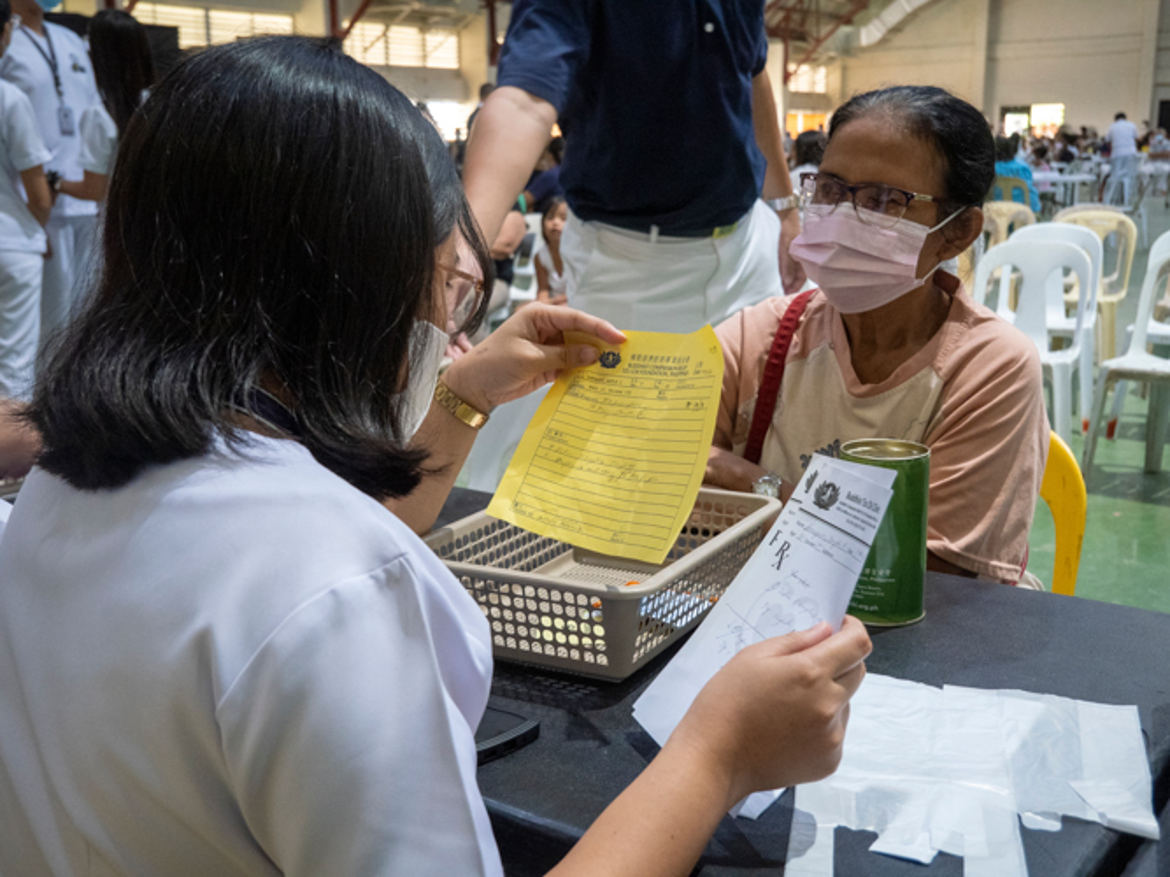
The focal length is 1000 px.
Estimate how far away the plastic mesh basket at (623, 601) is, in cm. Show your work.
Edges: (428, 546), (780, 508)
True size: about 32.6 cm
Size in pixels = sqrt((780 - 428)^2 + (546 - 508)^2) = 354 px
Distance = focal length * true size / size in pixels = 1000 * 32.6 / 354 = 92.1 cm
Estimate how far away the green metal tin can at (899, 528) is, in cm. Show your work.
Edges: (884, 438), (884, 626)
True size: about 18.5 cm
Size in pixels = 626 - 438 = 188 px
Distance = focal length * true size / size in pixels = 1000 * 18.5 / 188 = 98.4 cm
